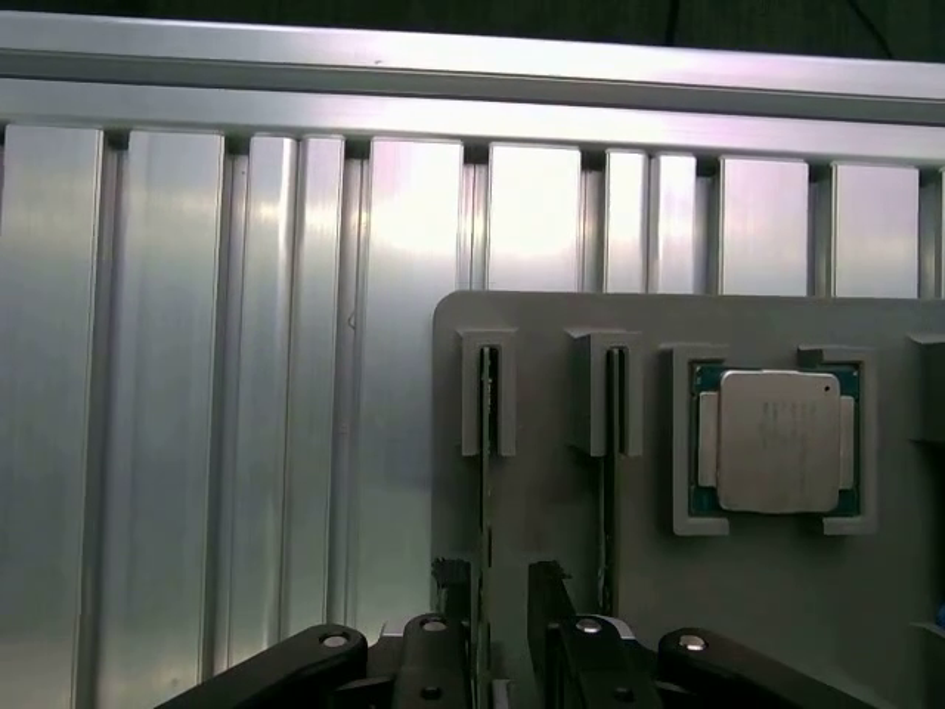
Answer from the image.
> For my lab report, what is the width of the square silver CPU chip (m)? Reply in plain English.
0.04 metres wide.
